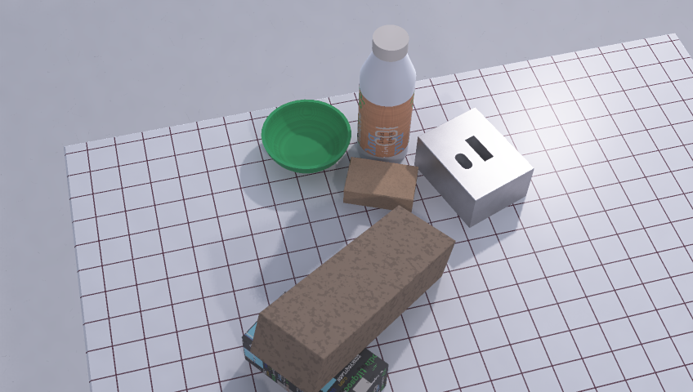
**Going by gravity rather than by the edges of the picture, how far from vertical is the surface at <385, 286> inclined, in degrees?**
71

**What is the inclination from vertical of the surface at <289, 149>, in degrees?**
90

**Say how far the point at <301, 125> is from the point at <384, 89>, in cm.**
13

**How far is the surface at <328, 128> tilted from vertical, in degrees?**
43

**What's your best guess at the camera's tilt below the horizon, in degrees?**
54

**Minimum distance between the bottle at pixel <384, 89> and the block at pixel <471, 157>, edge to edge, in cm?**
1

